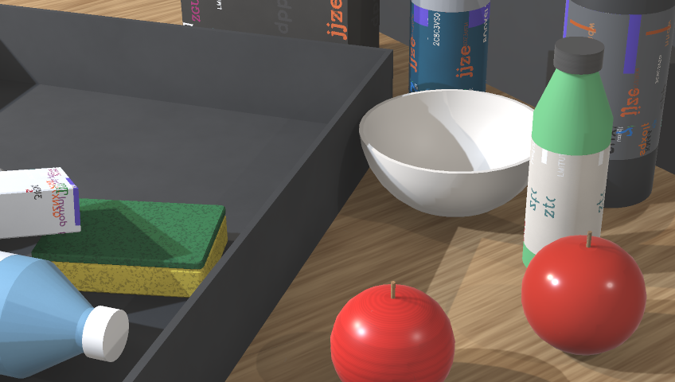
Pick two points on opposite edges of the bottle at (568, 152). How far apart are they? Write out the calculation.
True size ≈ 4.9 cm
Opposite edges: (530, 149), (608, 156)
Apparent size = sqrt((608 - 530)^2 + (156 - 149)^2) = 78 px
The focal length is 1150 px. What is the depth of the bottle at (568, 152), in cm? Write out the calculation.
Depth = focal length * true size / apparent size = 1150 * 4.9 / 78 = 72.2 cm
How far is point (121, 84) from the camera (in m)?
1.019
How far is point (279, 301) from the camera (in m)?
0.746
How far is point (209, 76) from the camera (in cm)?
98.5
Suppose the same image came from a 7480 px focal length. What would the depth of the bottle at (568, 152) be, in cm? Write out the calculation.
Depth = focal length * true size / apparent size = 7480 * 4.9 / 78 = 469.9 cm
